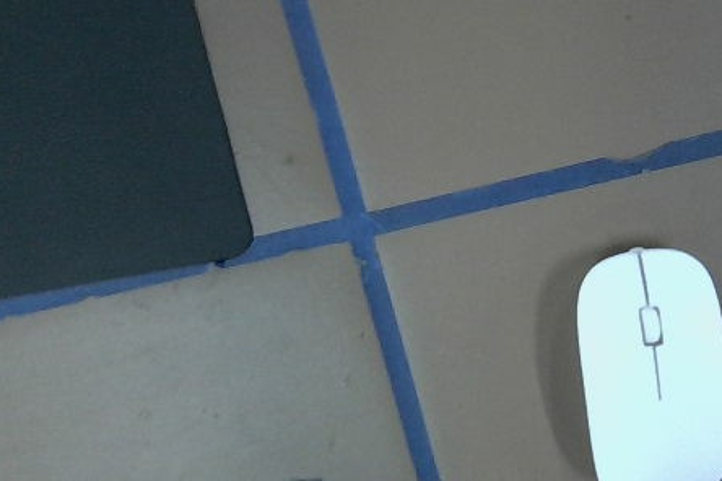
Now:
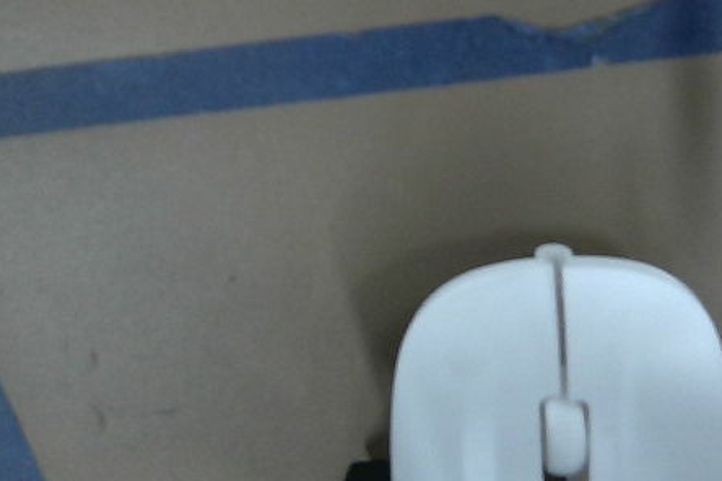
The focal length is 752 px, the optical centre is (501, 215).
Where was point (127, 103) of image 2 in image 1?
[463, 207]
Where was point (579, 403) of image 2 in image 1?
[655, 308]
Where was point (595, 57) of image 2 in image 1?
[643, 169]
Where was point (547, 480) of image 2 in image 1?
[645, 344]
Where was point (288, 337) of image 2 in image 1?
[524, 303]
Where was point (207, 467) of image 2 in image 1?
[487, 373]
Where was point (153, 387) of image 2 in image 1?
[465, 333]
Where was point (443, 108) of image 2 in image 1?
[585, 196]
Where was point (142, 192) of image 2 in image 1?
[467, 243]
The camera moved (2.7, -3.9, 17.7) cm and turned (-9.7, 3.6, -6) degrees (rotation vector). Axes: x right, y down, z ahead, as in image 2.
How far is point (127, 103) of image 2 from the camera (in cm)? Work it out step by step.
In image 1: (463, 207)
Lens distortion: small
Corrected for the turn = (463, 207) rotated by (9.7, -3.6, 6) degrees = (422, 71)
Disparity in x = 422 − 127 = 295 px
Pixels from centre = 422 − 501 = -79 px
Depth = (focal length × move right − pixels from centre × move ahead) ÷ disparity = (752 × 2.7 − (-79) × 17.7) ÷ 295 = (2030.4 − (-1398.3)) ÷ 295 = 3428.7 ÷ 295 = 11.6 cm
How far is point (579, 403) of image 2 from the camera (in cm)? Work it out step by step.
In image 1: (655, 308)
Lens distortion: small
Corrected for the turn = (655, 308) rotated by (9.7, -3.6, 6) degrees = (602, 193)
Disparity in y = 193 − 403 = -210 px
Pixels from centre = 193 − 215 = -22 px
Depth = (focal length × move down − pixels from centre × move ahead) ÷ disparity = (752 × (-3.9) − (-22) × 17.7) ÷ (-210) = (-2932.8 − (-389.4)) ÷ (-210) = -2543.4 ÷ (-210) = 12.1 cm
